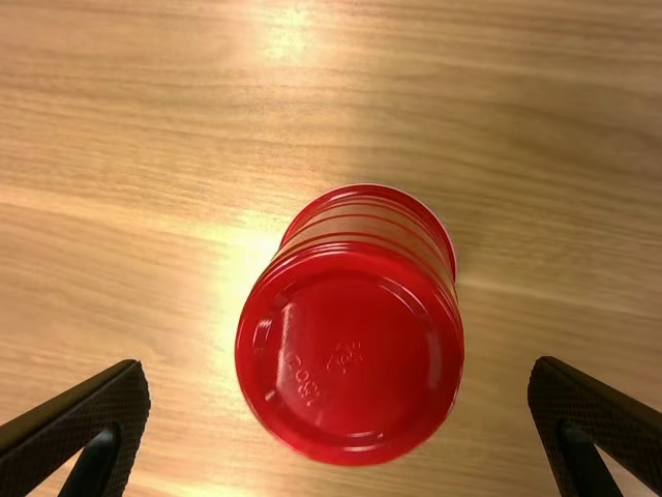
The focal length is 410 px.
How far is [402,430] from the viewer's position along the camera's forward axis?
10.8 centimetres

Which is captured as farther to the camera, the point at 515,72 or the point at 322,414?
the point at 515,72

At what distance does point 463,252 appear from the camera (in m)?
0.21

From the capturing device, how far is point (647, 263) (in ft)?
0.65

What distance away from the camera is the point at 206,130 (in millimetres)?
213

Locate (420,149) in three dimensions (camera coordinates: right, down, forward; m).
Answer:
(0.043, -0.049, 0.203)

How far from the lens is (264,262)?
0.22 meters

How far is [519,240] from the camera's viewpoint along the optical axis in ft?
0.67

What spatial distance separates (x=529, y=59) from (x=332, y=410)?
182mm

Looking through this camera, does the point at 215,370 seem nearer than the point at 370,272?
No

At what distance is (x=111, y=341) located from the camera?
0.24m

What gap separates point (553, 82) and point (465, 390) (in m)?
0.16

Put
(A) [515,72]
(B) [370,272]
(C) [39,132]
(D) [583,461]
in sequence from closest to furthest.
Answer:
1. (D) [583,461]
2. (B) [370,272]
3. (A) [515,72]
4. (C) [39,132]

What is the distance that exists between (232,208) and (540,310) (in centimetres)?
17.1

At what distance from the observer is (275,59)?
0.20m

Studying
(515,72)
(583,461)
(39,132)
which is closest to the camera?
(583,461)

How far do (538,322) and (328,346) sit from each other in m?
0.15

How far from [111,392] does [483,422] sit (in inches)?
8.13

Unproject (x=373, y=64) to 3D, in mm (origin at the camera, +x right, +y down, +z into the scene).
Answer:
(19, -90, 199)

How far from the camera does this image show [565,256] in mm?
203

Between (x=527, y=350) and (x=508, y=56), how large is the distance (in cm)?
14.9

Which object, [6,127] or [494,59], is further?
[6,127]

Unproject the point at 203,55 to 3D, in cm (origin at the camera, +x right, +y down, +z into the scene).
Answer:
(-6.8, -9.9, 20.7)
